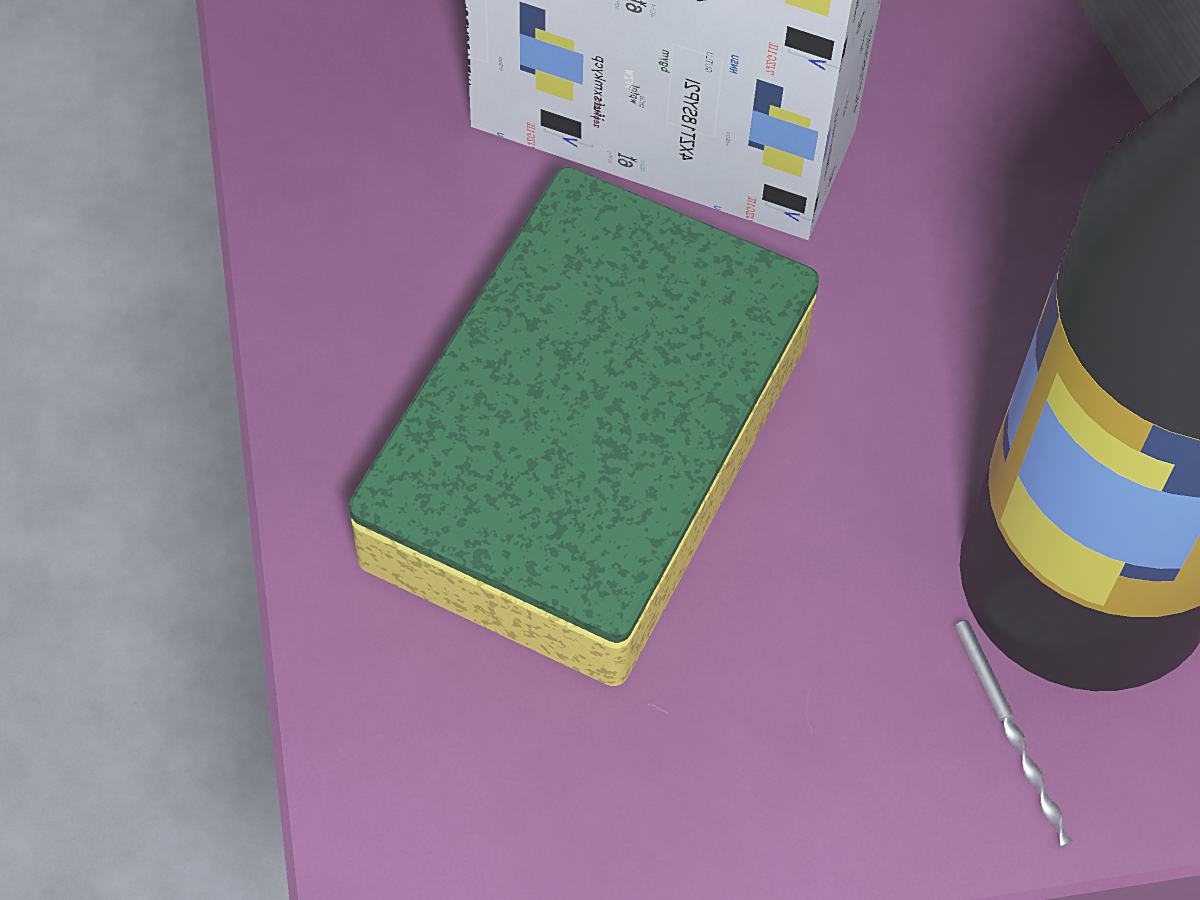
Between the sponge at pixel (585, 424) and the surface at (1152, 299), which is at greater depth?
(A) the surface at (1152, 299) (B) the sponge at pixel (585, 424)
(B) the sponge at pixel (585, 424)
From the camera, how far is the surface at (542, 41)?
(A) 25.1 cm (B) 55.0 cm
(B) 55.0 cm
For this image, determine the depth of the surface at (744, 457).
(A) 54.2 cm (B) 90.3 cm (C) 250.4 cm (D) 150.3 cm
(A) 54.2 cm
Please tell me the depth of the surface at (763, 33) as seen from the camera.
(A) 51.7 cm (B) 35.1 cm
(A) 51.7 cm
